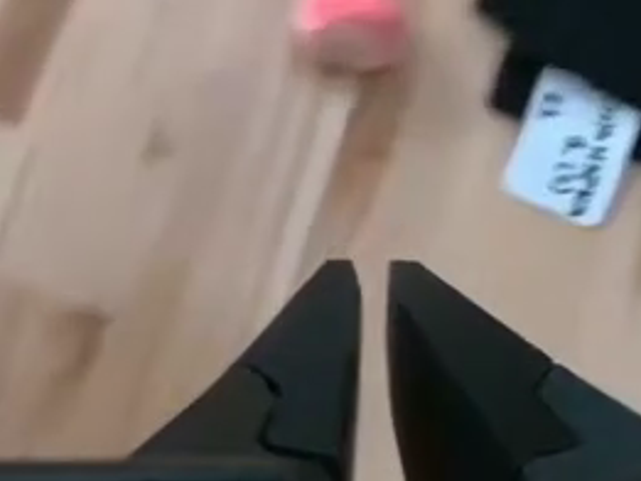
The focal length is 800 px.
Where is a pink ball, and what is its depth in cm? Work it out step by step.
Pixel: (347, 25)
Endpoints: (293, 20), (404, 20)
Size in pixels = 404 - 293 = 111 px
Real size ≈ 3.2 cm
Depth = focal length × real size / size in pixels = 800 × 3.2 / 111 = 23.1 cm
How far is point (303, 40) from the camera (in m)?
0.249
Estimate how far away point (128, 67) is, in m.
0.237
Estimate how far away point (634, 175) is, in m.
0.259
